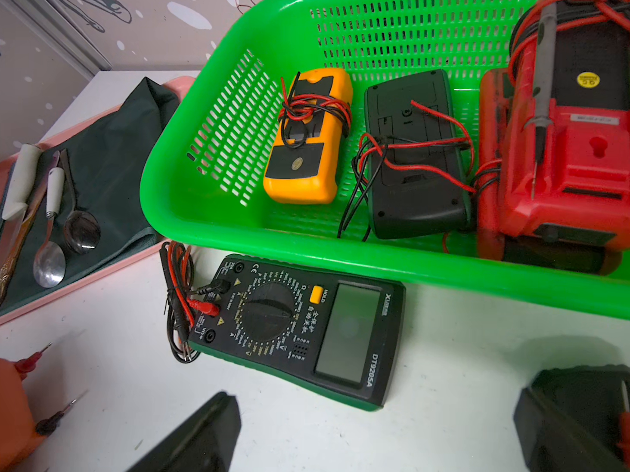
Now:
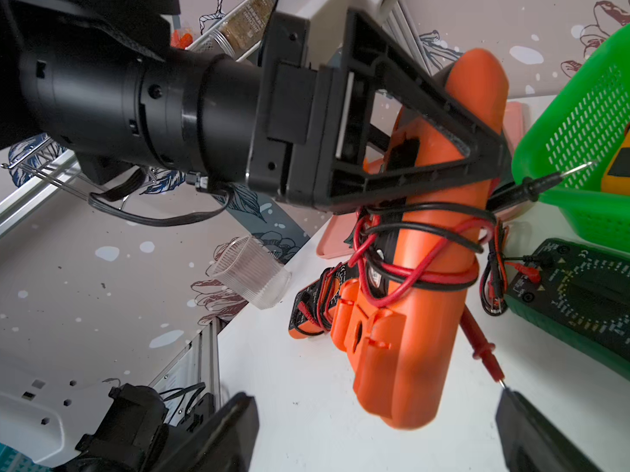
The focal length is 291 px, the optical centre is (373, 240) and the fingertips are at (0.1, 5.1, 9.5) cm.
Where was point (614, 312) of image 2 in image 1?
[279, 328]
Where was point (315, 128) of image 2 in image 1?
out of view
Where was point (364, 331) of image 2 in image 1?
out of view
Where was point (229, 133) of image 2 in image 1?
out of view
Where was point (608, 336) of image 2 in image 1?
[276, 355]
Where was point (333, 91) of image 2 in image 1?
out of view
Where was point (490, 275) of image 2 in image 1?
[176, 318]
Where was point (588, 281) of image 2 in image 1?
[258, 300]
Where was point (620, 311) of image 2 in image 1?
[283, 325]
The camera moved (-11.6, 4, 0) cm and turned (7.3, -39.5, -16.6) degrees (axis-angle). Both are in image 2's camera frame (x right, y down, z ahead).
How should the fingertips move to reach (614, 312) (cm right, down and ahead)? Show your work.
Same point in image 1: (279, 328)
Lens distortion: small
Corrected for the turn = (279, 328) rotated by (-7.3, 39.5, 16.6) degrees = (457, 369)
Shift in x = 457 - 614 = -157 px
Pixels from centre = 457 - 373 = 84 px
Depth = (focal length × move right - pixels from centre × move ahead) / shift = (291 × (-11.6) - 84 × 0) / (-157) = (-3375.6 - 0) / (-157) = -3375.6 / (-157) = 21.5 cm
Right of the camera ≈ 17.8 cm
Down from the camera ≈ 5.0 cm
From the fingertips = (right, down, depth) - fingertips = (17.8, 5.0, 21.5) - (0.1, 5.1, 9.5) = (17.7, -0.1, 12.0) cm
Between the fingers? no
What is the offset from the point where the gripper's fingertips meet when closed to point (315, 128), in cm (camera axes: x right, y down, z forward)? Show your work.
Same point in image 1: out of view, so can't triangulate
Depth by eye ≈ 10.1 cm
Right of the camera ≈ -2.0 cm
Down from the camera ≈ -3.7 cm
From the fingertips = (right, down, depth) - fingertips = (-2.0, -3.7, 10.1) - (0.1, 5.1, 9.5) = (-2.1, -8.8, 0.6) cm
Between the fingers? no
